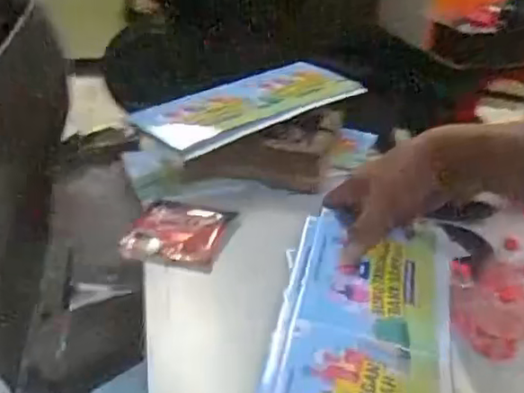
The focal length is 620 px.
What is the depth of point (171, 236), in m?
0.574
